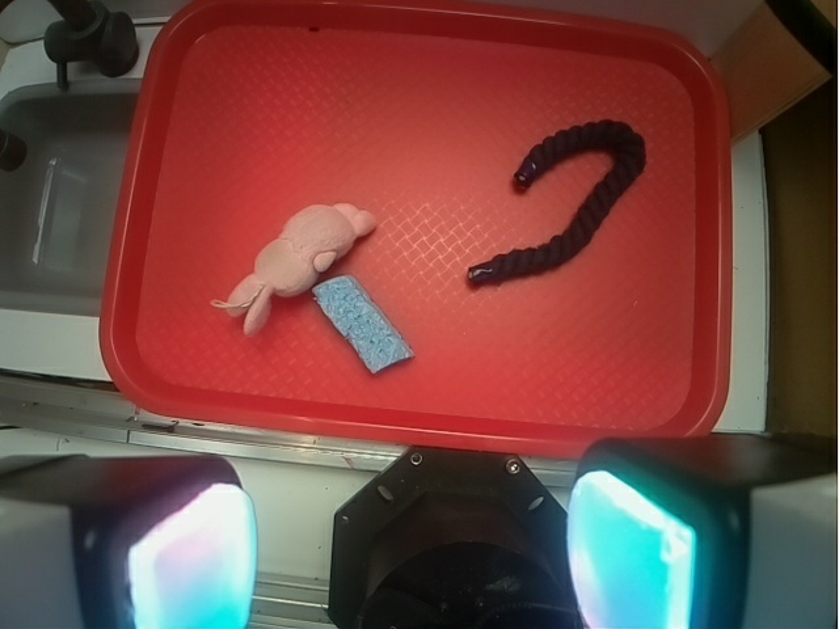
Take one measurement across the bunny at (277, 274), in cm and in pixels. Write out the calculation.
True span: about 10.2 cm
Opposite edges: (232, 317), (352, 205)
Span in pixels = sqrt((352 - 232)^2 + (317 - 205)^2) = 164 px
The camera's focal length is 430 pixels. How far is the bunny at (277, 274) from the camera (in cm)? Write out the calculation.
Depth = focal length * true span / span in pixels = 430 * 10.2 / 164 = 26.7 cm
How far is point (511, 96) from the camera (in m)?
0.302
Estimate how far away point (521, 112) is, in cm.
30.1
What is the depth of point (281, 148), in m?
0.302
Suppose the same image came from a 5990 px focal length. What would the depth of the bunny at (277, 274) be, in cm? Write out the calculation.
Depth = focal length * true span / span in pixels = 5990 * 10.2 / 164 = 372.5 cm
